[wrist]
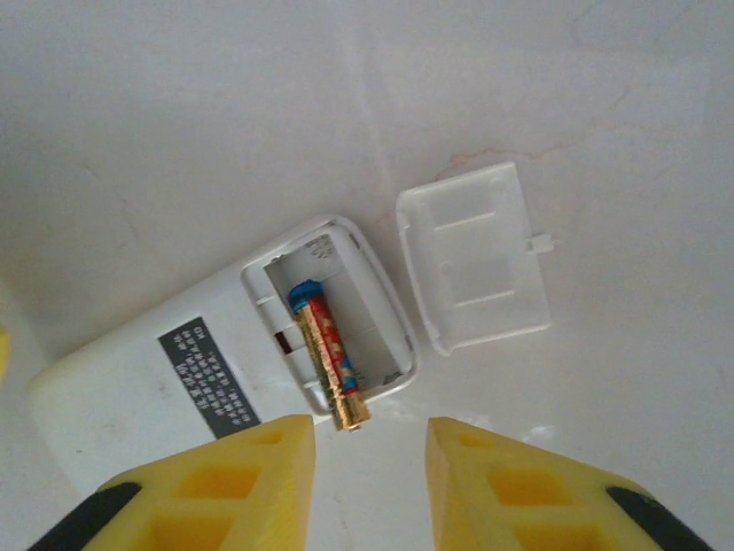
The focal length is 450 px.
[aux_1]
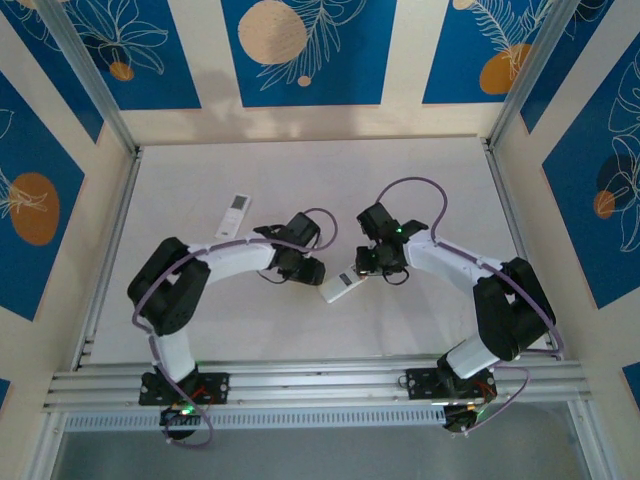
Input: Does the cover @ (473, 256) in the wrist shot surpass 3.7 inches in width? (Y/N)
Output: N.
